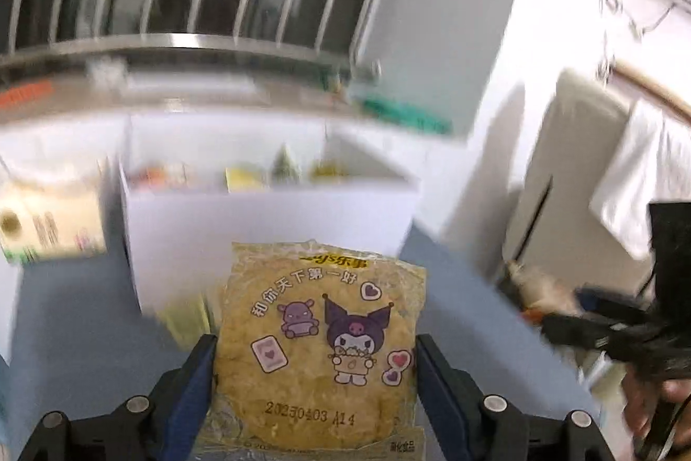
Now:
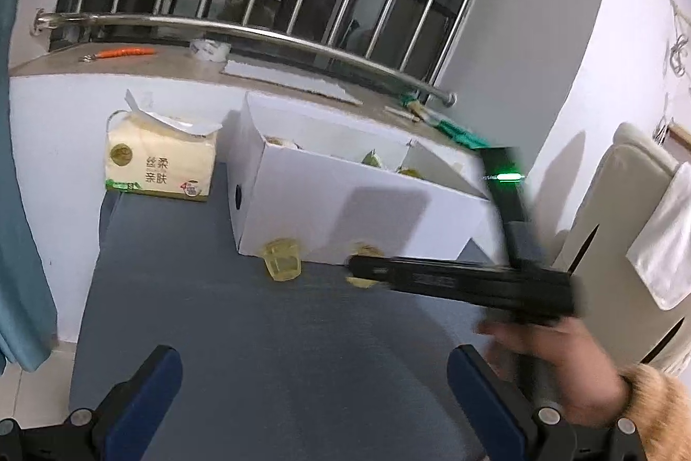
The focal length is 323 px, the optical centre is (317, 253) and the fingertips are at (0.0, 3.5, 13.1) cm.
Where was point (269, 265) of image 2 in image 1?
[172, 325]
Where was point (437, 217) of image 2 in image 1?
[359, 219]
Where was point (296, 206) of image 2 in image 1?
[185, 252]
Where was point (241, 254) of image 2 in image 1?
[143, 316]
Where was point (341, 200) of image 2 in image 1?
[238, 233]
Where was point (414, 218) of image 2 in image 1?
[330, 226]
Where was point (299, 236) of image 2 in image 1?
[200, 283]
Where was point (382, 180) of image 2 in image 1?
[279, 198]
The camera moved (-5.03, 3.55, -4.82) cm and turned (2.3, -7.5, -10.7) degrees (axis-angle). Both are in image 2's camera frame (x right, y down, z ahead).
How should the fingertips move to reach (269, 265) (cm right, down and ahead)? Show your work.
In image 1: (172, 325)
Lens distortion: too large to triangulate
Depth ≈ 29.1 cm
Right of the camera = (x - centre x) * depth / focal length = (269 - 317) * 29.1 / 323 = -4.3 cm
Down from the camera = (y - centre y) * depth / focal length = (265 - 253) * 29.1 / 323 = 1.1 cm
From the fingertips = (right, down, depth) - fingertips = (-4.3, 1.1, 29.1) - (0.0, 3.5, 13.1) = (-4.3, -2.4, 16.0) cm
Between the fingers? no
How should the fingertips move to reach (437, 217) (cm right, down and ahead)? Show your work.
In image 1: (359, 219)
Lens distortion: too large to triangulate
Depth ≈ 34.3 cm
Right of the camera ≈ 13.5 cm
Down from the camera ≈ -4.0 cm
From the fingertips = (right, down, depth) - fingertips = (13.5, -4.0, 34.3) - (0.0, 3.5, 13.1) = (13.5, -7.5, 21.2) cm
Between the fingers? no
